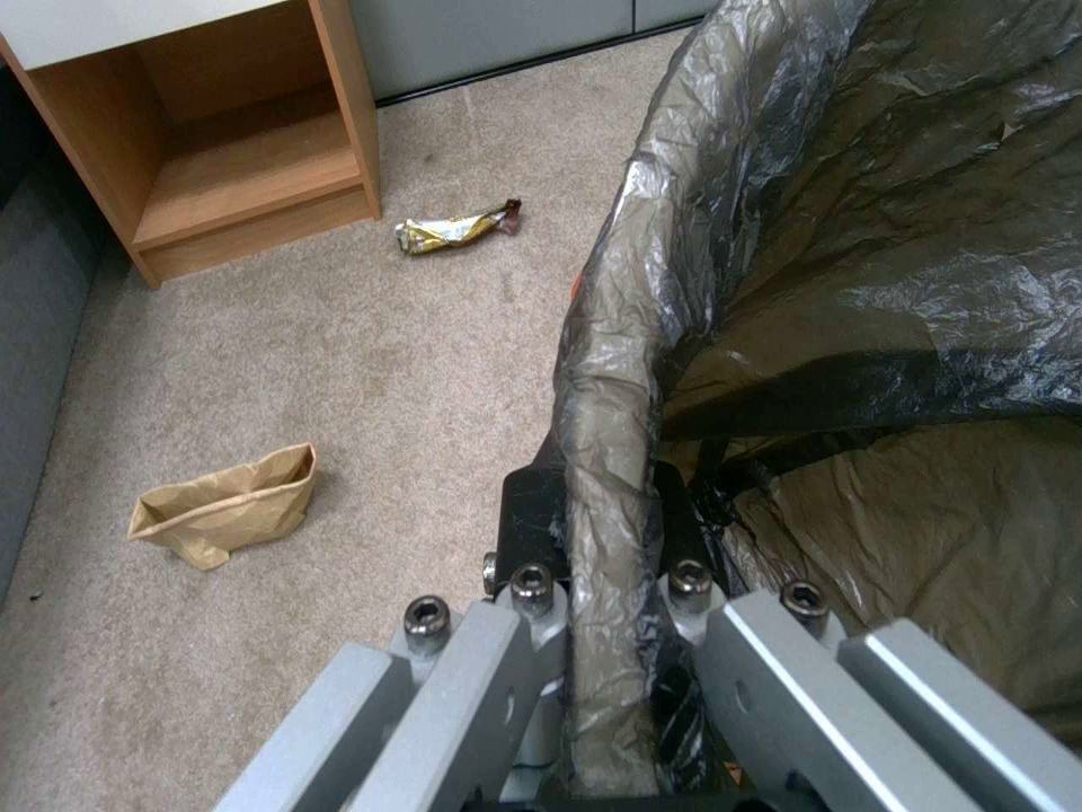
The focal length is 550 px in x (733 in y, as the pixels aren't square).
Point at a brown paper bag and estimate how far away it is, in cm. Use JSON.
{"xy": [231, 509], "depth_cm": 64.2}
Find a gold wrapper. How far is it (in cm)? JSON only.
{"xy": [418, 235], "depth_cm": 91.9}
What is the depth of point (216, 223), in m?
0.946
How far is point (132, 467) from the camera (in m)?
0.770
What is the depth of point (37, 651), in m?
0.644
